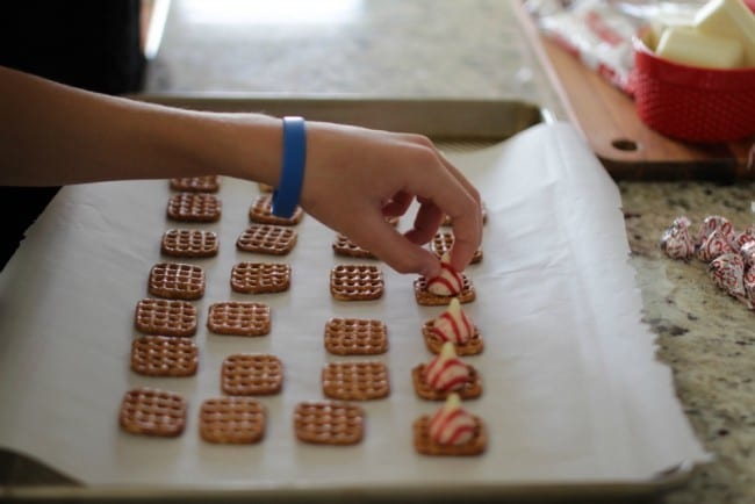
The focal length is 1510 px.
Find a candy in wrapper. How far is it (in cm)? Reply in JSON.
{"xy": [728, 273], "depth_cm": 76.6}
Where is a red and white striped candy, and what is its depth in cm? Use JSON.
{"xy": [446, 371], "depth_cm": 69.6}
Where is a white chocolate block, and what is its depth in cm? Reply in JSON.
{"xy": [699, 49], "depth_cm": 86.1}
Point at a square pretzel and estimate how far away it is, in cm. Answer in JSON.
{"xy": [448, 450], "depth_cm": 65.9}
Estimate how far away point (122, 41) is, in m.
0.946
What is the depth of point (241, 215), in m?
0.856
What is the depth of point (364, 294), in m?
0.777
